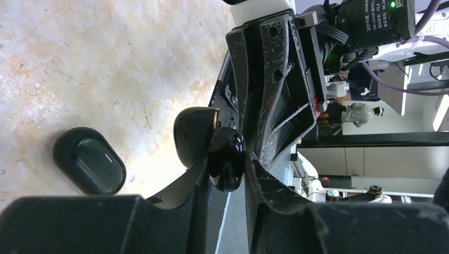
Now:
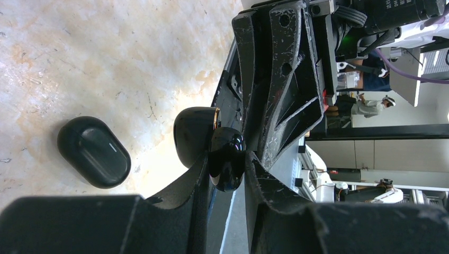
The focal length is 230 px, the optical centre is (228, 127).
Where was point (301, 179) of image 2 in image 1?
[293, 187]
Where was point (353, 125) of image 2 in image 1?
[344, 133]
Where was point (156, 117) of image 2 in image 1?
[152, 126]
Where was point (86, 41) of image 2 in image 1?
[83, 52]
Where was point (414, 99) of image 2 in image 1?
[401, 108]
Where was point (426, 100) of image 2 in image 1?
[412, 109]
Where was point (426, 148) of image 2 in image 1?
[413, 156]
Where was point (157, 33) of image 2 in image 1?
[153, 44]
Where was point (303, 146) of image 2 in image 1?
[295, 154]
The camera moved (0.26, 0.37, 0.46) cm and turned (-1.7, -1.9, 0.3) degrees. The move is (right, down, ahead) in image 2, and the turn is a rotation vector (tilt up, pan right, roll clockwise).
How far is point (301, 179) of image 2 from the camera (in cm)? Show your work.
Match in image 1: (293, 187)
Lens distortion: small
With the camera's turn undone = (293, 187) rotated by (1.7, 1.9, -0.3) degrees = (301, 180)
Parallax in y = 180 - 179 = 1 px, too small to triangulate
Depth: about 75.9 cm
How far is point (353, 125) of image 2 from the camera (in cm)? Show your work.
Match in image 1: (344, 133)
Lens distortion: small
With the camera's turn undone = (344, 133) rotated by (1.7, 1.9, -0.3) degrees = (354, 126)
Parallax in x = 354 - 353 = 1 px, too small to triangulate
Depth: about 437.1 cm
